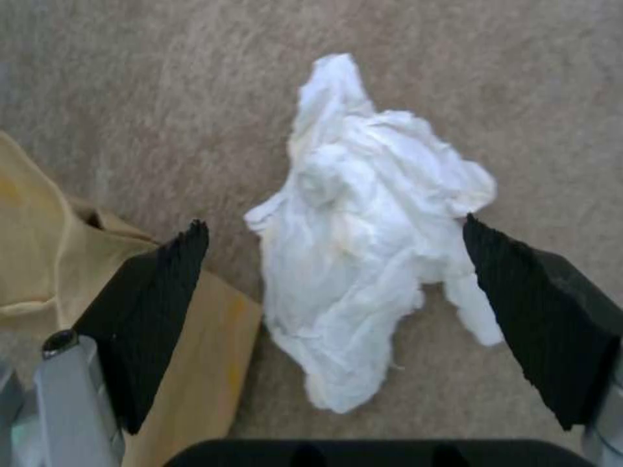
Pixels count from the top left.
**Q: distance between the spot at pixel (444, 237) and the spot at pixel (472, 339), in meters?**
0.035

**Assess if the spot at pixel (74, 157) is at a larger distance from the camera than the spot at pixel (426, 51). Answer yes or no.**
yes

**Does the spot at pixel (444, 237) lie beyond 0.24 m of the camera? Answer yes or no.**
no

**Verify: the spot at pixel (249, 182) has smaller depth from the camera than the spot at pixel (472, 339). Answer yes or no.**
no

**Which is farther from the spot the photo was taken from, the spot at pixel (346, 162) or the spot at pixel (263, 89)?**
spot at pixel (263, 89)

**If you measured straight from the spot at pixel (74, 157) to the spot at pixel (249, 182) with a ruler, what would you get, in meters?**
0.143

